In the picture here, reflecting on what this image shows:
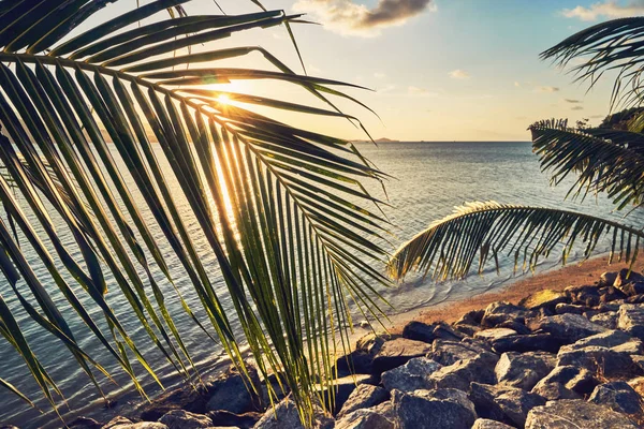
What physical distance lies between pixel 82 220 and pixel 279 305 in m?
0.49

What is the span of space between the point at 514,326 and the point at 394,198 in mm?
29571

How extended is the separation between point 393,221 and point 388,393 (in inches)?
896

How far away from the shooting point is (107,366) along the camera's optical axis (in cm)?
1093

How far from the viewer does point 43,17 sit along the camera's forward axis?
0.73 metres

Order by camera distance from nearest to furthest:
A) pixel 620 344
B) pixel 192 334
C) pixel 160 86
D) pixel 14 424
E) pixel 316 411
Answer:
1. pixel 160 86
2. pixel 316 411
3. pixel 620 344
4. pixel 14 424
5. pixel 192 334

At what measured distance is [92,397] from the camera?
394 inches

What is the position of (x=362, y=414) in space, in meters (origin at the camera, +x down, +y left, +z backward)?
(2.34, -0.47, -5.15)

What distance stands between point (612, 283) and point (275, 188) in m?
16.4

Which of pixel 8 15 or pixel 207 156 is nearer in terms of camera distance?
pixel 8 15

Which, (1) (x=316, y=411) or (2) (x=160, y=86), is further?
(1) (x=316, y=411)

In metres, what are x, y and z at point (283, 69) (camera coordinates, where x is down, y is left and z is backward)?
(-0.31, 0.08, -0.95)

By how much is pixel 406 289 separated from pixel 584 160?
37.9ft

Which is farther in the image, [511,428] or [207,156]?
[511,428]

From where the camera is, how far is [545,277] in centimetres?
1961

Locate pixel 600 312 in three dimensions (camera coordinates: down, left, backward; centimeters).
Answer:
(242, -685, -1081)

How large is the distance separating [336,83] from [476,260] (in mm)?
22229

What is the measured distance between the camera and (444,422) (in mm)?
4898

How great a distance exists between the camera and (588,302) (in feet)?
40.8

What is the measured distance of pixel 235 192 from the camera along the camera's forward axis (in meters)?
0.99

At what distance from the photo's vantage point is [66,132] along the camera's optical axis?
789mm

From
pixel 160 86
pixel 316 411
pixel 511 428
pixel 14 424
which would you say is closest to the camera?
pixel 160 86

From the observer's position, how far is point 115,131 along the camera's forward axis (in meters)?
0.76
